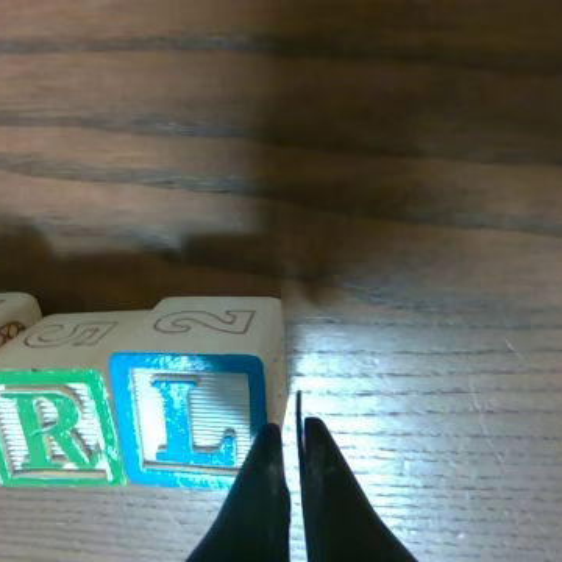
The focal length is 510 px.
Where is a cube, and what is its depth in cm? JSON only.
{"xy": [39, 395], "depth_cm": 9.9}
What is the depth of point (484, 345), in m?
0.116
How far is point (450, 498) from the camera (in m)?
0.130
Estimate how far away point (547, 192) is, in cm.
10.5
